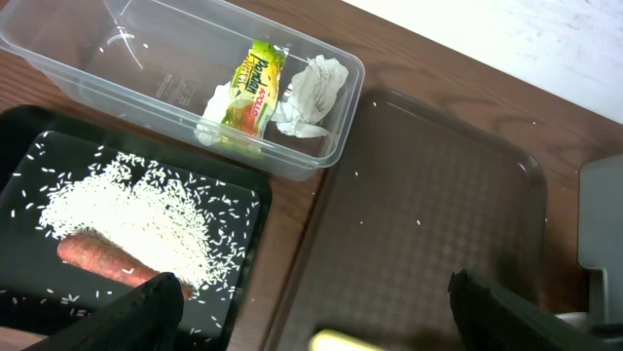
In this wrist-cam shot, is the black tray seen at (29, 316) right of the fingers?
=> No.
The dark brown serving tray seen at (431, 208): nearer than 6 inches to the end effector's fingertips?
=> No.
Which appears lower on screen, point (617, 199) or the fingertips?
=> The fingertips.
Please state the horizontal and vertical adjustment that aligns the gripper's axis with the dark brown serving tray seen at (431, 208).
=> Right 6.0 inches and down 5.7 inches.
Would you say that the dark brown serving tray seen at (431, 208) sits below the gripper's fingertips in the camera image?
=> No.
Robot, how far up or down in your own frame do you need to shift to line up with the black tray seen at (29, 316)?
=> Down 6.7 inches.
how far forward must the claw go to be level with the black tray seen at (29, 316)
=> 5.1 inches.
